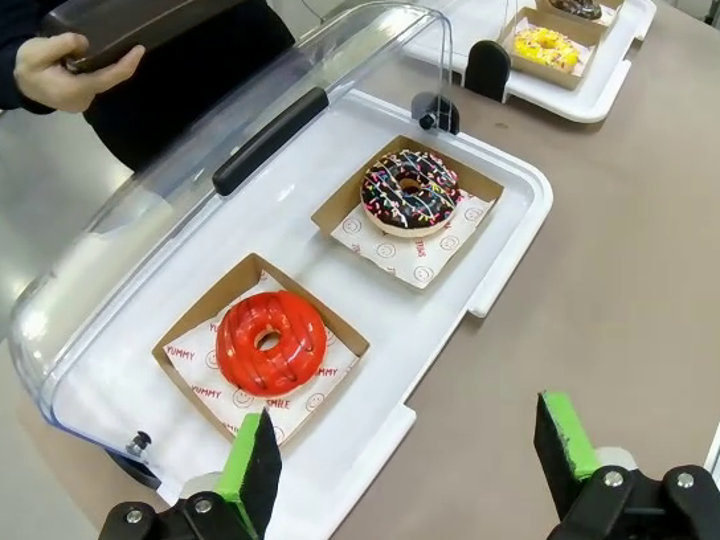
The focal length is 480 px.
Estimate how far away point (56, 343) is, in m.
0.23
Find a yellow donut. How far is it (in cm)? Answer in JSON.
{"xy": [545, 46], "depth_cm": 59.2}
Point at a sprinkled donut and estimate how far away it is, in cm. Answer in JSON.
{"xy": [410, 193], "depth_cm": 44.6}
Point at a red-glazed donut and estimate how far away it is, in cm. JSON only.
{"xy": [275, 371], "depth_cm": 35.9}
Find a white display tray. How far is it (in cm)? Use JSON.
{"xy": [475, 11], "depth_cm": 50.8}
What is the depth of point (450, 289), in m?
0.43
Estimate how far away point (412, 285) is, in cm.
42.5
